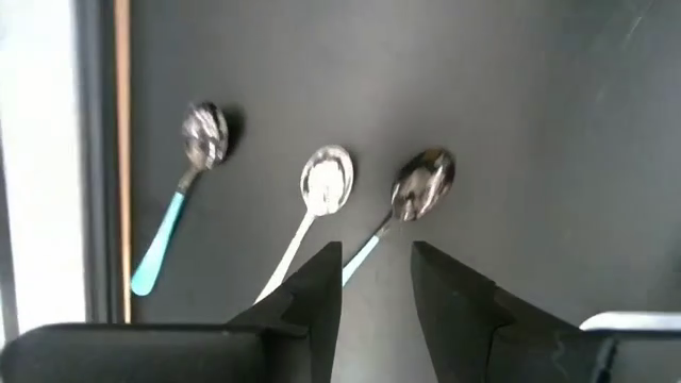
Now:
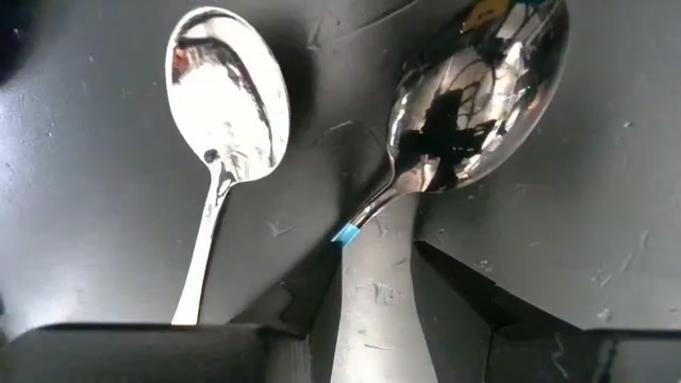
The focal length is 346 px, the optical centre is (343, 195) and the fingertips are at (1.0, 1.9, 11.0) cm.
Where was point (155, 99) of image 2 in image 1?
[288, 179]
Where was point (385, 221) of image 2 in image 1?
[388, 237]
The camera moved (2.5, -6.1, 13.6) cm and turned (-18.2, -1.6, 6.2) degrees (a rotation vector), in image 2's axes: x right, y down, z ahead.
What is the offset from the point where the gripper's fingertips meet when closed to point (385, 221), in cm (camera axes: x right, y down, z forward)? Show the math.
Same point in image 1: (388, 237)
Lens distortion: small
With the camera's turn undone = (388, 237) rotated by (18.2, 1.6, -6.2) degrees = (397, 120)
Shift in y = 120 − 221 = -101 px
Pixels from centre = 120 − 195 = -75 px
Depth = (focal length × move down − pixels from centre × move ahead) ÷ shift = (346 × (-6.1) − (-75) × 13.6) ÷ (-101) = (-2110.6 − (-1020)) ÷ (-101) = -1090.6 ÷ (-101) = 10.8 cm
Right of the camera = (x − centre x) × depth ÷ focal length = (385 − 343) × 10.8 ÷ 346 = 1.3 cm
Down from the camera = (y − centre y) × depth ÷ focal length = (221 − 195) × 10.8 ÷ 346 = 0.8 cm
Offset = (right, down, depth) − fingertips = (1.3, 0.8, 10.8) − (1.0, 1.9, 11.0) = (0.3, -1.1, -0.2) cm
Between the fingers? maybe
